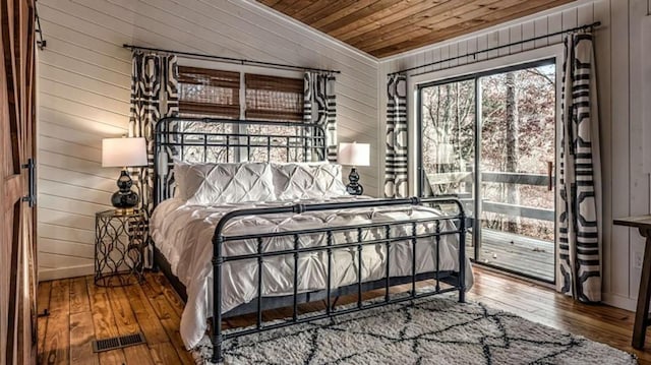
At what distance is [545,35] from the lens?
13.0ft

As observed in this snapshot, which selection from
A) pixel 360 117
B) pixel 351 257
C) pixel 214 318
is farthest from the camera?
pixel 360 117

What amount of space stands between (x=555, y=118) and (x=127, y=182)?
3.86 m

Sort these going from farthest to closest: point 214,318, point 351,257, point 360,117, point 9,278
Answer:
point 360,117 → point 351,257 → point 214,318 → point 9,278

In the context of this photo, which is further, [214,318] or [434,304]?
[434,304]

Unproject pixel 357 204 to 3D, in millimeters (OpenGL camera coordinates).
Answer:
(204, -143, -2908)

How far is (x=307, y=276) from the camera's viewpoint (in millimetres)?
2812

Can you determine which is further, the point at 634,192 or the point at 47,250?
the point at 47,250

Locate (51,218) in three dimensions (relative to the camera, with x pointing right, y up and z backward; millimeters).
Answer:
(-2490, -323, -4141)

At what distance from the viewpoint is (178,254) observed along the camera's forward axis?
9.89 ft

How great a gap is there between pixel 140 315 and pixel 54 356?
0.71 metres

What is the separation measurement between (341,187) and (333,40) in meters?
2.03

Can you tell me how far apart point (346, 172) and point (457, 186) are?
1391 mm

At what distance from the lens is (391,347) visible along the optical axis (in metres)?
2.66

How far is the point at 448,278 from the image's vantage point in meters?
3.52

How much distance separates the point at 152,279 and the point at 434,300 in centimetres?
257

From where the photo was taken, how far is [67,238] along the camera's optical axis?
13.9ft

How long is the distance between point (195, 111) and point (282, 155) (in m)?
1.09

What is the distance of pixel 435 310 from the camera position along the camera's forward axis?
3.29 m

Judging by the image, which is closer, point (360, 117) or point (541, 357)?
point (541, 357)

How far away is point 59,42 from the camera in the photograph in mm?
4098

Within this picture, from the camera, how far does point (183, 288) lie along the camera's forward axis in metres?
2.91

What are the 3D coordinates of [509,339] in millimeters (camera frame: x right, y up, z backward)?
(1123, -958, -2789)
